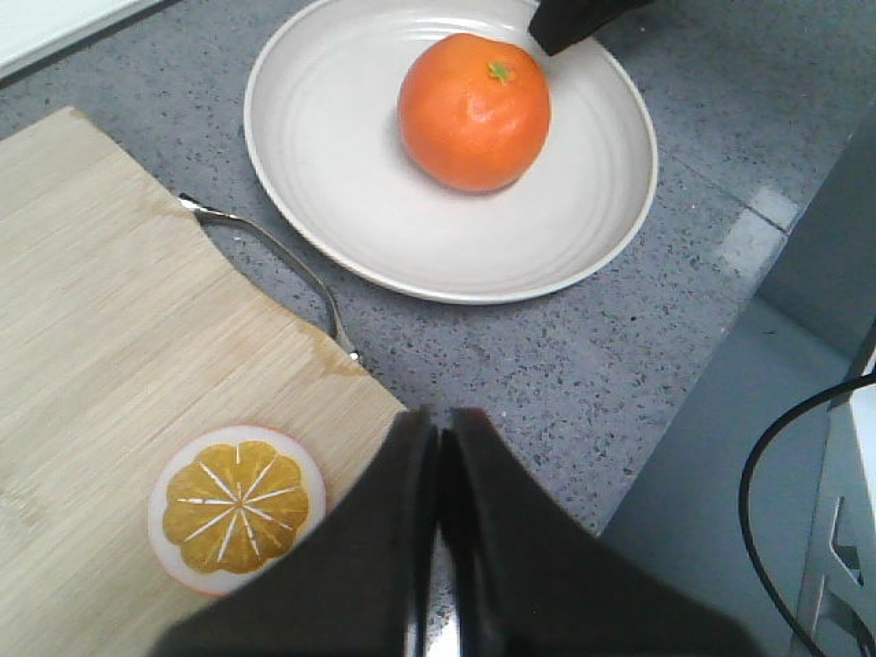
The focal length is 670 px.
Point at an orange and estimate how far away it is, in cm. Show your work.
Pixel: (475, 95)
Opposite edges: (398, 95), (546, 131)
Size in pixels = √((546 - 398)² + (131 - 95)²) = 152 px
Real size ≈ 7.3 cm
Depth = focal length · real size / size in pixels = 670 · 7.3 / 152 = 32.2 cm
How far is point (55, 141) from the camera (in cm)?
29.4
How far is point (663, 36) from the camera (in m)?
0.42
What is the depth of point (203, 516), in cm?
22.8
